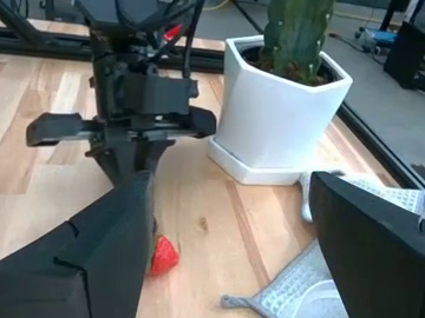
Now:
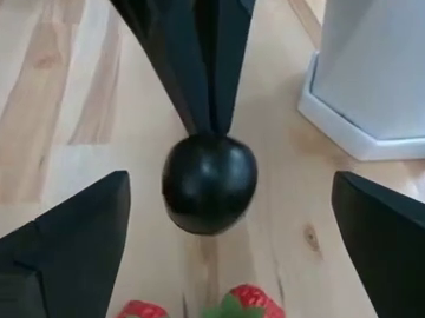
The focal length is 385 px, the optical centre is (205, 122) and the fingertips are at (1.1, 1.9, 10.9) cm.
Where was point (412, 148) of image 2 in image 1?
[276, 176]
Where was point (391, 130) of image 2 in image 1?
[260, 162]
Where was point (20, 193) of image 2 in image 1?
[13, 189]
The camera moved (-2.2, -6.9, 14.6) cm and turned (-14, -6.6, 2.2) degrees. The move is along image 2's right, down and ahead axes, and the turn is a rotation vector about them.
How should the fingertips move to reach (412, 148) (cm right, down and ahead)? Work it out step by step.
In image 1: (276, 176)
Lens distortion: small
With the camera's turn undone = (276, 176) rotated by (14, 6.6, -2.2) degrees = (323, 78)
Parallax in x = 323 − 412 = -89 px
Pixels from centre = 323 − 205 = 118 px
Depth = (focal length × move right − pixels from centre × move ahead) / parallax = (385 × (-2.2) − 118 × 14.6) / (-89) = (-847 − 1722.8) / (-89) = -2569.8 / (-89) = 28.9 cm
Right of the camera ≈ 15.7 cm
Down from the camera ≈ 2.0 cm
From the fingertips = (right, down, depth) − fingertips = (15.7, 2.0, 28.9) − (1.1, 1.9, 10.9) = (14.6, 0.1, 18.0) cm
Between the fingers? no
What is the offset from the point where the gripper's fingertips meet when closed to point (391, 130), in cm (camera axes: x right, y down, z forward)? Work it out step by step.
In image 1: (260, 162)
Lens distortion: small
With the camera's turn undone = (260, 162) rotated by (14, 6.6, -2.2) degrees = (307, 64)
Parallax in x = 307 − 391 = -84 px
Pixels from centre = 307 − 205 = 102 px
Depth = (focal length × move right − pixels from centre × move ahead) / parallax = (385 × (-2.2) − 102 × 14.6) / (-84) = (-847 − 1489.2) / (-84) = -2336.2 / (-84) = 27.8 cm
Right of the camera = (x − centre x) × depth / focal length = (391 − 205) × 27.8 / 385 = 13.4 cm
Down from the camera = (y − centre y) × depth / focal length = (130 − 122) × 27.8 / 385 = 0.6 cm
From the fingertips = (right, down, depth) − fingertips = (13.4, 0.6, 27.8) − (1.1, 1.9, 10.9) = (12.3, -1.3, 16.9) cm
Between the fingers? no
